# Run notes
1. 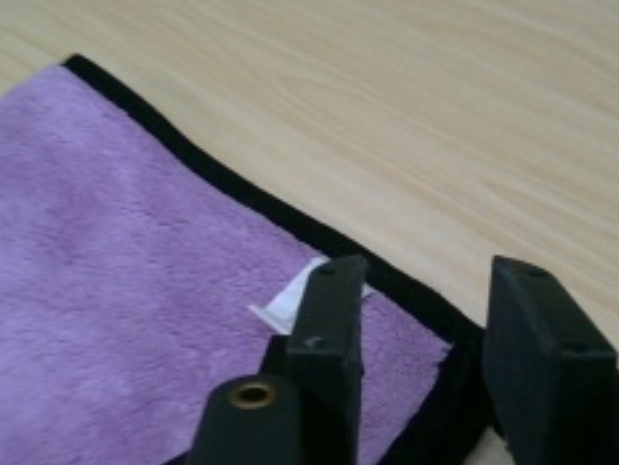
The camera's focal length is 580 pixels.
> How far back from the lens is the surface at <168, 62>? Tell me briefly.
In camera coordinates, the surface at <168, 62> has a depth of 26.0cm.
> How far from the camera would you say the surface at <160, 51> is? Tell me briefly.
Along the camera's viewing axis, the surface at <160, 51> is 26.5cm out.
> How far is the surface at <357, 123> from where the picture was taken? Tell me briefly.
Measured from the camera, the surface at <357, 123> is 22.6cm away.
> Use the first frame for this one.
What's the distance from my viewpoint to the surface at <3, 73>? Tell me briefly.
Measured from the camera, the surface at <3, 73> is 26.3cm away.
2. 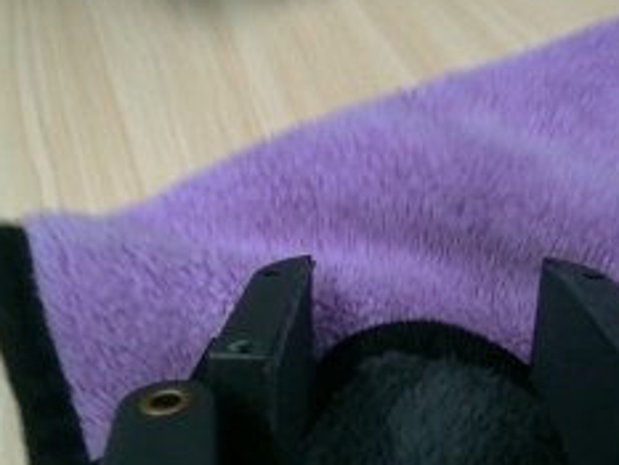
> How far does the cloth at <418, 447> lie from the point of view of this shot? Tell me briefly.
Measured from the camera, the cloth at <418, 447> is 8.2cm away.
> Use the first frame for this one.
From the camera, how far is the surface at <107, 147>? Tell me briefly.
The range from the camera to the surface at <107, 147> is 20.5cm.
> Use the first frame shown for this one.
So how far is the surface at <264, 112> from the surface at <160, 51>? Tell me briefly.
The surface at <264, 112> and the surface at <160, 51> are 6.5cm apart.
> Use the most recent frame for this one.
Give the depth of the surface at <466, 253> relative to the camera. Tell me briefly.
The estimated depth of the surface at <466, 253> from the camera is 10.2cm.
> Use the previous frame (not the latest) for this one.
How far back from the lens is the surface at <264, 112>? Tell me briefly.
The surface at <264, 112> appears at a camera distance of 23.4cm.
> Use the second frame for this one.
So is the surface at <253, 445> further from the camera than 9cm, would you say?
No.
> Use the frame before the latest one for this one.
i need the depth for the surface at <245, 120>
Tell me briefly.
The surface at <245, 120> lies at roughly 23.1cm from the camera.
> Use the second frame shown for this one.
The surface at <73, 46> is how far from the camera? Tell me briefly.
The z-distance from the camera to the surface at <73, 46> is 19.6cm.
